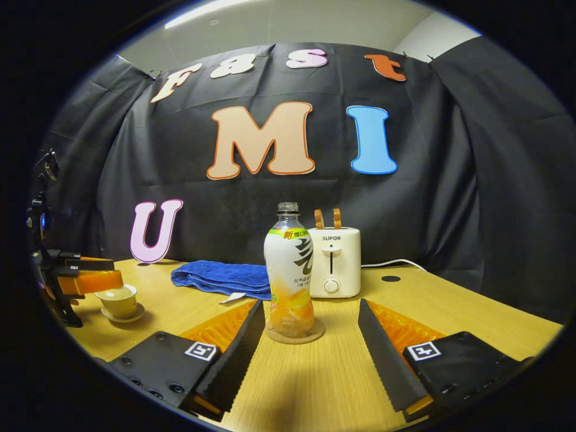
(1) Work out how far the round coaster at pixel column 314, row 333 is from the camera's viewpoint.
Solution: 0.225 m from the camera.
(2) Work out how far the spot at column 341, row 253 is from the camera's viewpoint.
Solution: 0.360 m from the camera.
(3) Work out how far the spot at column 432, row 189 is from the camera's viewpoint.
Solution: 0.495 m from the camera.
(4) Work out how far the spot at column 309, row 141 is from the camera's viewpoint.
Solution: 0.606 m from the camera.
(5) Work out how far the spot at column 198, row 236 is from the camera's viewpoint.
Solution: 0.662 m from the camera.
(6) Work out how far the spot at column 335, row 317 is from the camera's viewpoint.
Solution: 0.280 m from the camera.
